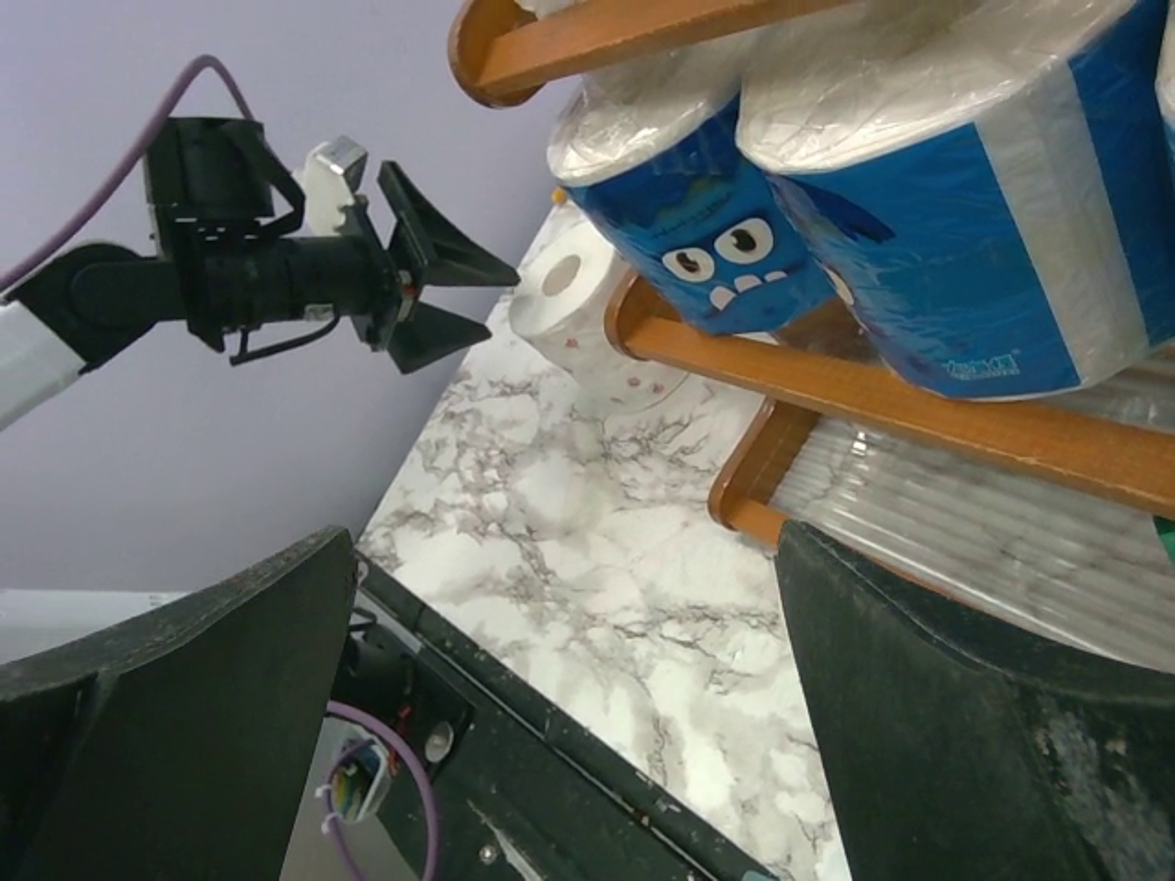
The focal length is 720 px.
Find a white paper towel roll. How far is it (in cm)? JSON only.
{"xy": [564, 292], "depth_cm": 52.9}
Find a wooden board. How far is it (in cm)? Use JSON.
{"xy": [503, 54], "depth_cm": 27.5}
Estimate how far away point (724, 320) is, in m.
0.306
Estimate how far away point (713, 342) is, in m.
0.322
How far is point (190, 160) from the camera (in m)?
0.420
